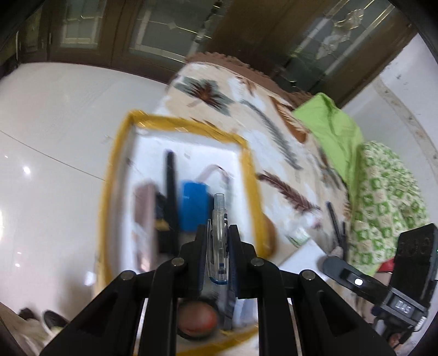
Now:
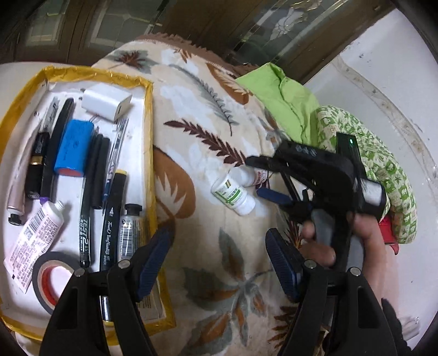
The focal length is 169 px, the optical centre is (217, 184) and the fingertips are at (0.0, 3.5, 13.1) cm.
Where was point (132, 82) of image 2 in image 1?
[228, 138]
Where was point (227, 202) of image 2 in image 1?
[297, 244]
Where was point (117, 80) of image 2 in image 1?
[214, 134]
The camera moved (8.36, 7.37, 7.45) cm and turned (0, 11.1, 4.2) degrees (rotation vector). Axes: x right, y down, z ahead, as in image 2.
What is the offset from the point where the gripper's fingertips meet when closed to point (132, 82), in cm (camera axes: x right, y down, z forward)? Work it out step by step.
In image 1: (228, 138)
Lens distortion: too large to triangulate
Estimated depth ~ 18.4 cm
Right of the camera ~ -12.0 cm
Down from the camera ~ -14.5 cm
Offset = (right, down, depth) - fingertips = (-12.0, -14.5, 18.4) - (0.0, 3.5, 13.1) = (-12.0, -18.0, 5.3) cm
Would the fingertips close on that exact spot? no
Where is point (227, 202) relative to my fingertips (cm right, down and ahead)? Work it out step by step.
In image 1: (297, 244)
Lens distortion: too large to triangulate
Estimated depth ~ 22.0 cm
Right of the camera = (x - centre x) * depth / focal length = (227 - 217) * 22.0 / 169 = 1.3 cm
Down from the camera = (y - centre y) * depth / focal length = (202 - 184) * 22.0 / 169 = 2.3 cm
Offset = (right, down, depth) - fingertips = (1.3, 2.3, 22.0) - (0.0, 3.5, 13.1) = (1.3, -1.2, 8.9) cm
Would the fingertips close on that exact spot? no
